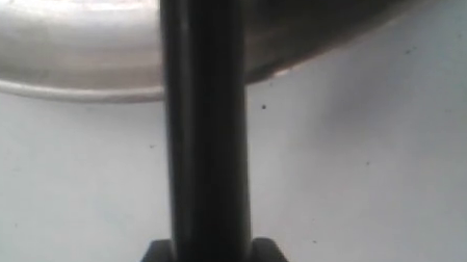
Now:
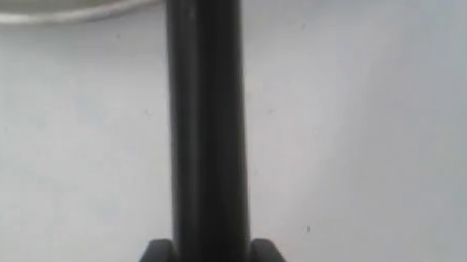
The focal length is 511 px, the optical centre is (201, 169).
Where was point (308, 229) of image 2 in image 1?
out of view
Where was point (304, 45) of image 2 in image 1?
[370, 180]
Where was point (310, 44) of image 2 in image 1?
[377, 180]
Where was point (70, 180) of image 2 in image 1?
out of view
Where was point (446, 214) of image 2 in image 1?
out of view
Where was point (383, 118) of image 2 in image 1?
out of view
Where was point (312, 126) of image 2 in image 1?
out of view
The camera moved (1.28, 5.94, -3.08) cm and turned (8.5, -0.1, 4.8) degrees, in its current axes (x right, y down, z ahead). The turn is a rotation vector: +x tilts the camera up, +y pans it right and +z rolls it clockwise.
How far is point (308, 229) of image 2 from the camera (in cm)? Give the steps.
Same point in image 1: out of view, so can't triangulate
Estimated depth: about 18.6 cm
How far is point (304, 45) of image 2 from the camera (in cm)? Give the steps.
Same point in image 1: (370, 180)
Lens distortion: small
Without the rotation = (370, 180) rotated by (-8.5, 0.1, -4.8) degrees = (377, 242)
Disparity in y = 242 - 45 = 197 px
Pixels from centre = 242 - 169 = 73 px
Depth = (focal length * move down - pixels from centre * move ahead) / disparity = (511 * 5.94 - 73 * (-3.08)) / 197 = (3035.34 - (-224.84)) / 197 = 3260.18 / 197 = 16.5 cm
